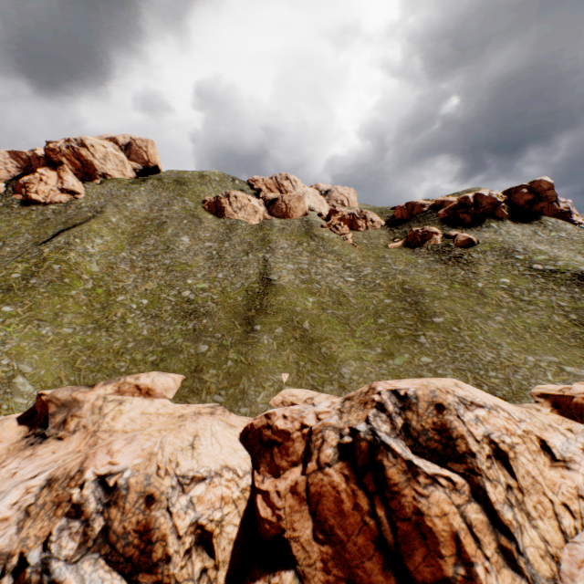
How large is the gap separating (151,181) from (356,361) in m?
74.6

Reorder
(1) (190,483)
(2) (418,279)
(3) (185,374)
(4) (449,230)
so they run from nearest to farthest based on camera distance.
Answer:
1. (1) (190,483)
2. (3) (185,374)
3. (2) (418,279)
4. (4) (449,230)

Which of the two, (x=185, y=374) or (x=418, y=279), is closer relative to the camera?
(x=185, y=374)

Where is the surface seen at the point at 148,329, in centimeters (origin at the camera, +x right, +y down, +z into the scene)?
(-1804, 475, 3666)

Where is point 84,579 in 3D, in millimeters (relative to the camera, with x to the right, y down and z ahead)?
(-8942, 12401, 12578)

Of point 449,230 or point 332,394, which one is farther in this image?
point 449,230

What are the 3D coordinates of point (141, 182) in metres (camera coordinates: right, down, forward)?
(-39.45, -28.66, 76.75)

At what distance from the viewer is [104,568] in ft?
44.3

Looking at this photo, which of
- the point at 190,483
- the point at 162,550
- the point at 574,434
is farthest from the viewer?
the point at 574,434

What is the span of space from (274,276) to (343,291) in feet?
34.7

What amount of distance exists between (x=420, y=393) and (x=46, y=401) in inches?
1124

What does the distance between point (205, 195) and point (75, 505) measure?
244 ft

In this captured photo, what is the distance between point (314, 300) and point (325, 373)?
13165 millimetres

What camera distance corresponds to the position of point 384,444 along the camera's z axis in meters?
15.4

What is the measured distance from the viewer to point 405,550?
1319 centimetres

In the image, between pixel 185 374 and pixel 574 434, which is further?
pixel 185 374

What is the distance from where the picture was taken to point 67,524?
44.4ft

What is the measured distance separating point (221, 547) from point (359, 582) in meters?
7.12

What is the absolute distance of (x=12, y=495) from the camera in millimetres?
14883

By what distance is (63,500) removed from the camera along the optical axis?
1417 cm

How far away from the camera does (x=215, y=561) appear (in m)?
15.0

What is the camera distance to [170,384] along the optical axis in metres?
27.5

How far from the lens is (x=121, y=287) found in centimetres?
4356
